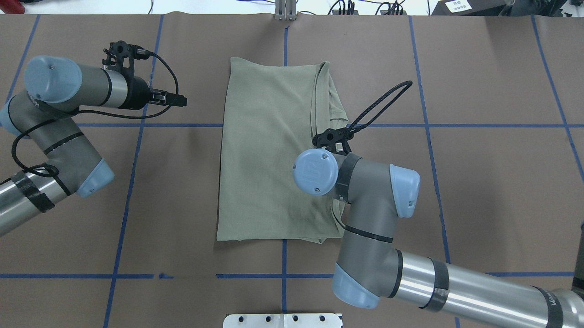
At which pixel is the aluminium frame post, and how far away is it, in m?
(285, 10), 0.991 m
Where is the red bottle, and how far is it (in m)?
(8, 7), 1.118 m
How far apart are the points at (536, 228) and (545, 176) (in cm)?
15.2
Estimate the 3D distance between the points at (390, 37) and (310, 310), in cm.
83.7
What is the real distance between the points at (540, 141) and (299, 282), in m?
0.772
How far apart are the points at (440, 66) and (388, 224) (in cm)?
70.3
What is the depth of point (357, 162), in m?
0.511
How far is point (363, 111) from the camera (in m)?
0.921
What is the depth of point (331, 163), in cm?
49.6
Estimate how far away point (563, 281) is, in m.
0.763
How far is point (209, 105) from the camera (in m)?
0.924
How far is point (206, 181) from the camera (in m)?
0.837
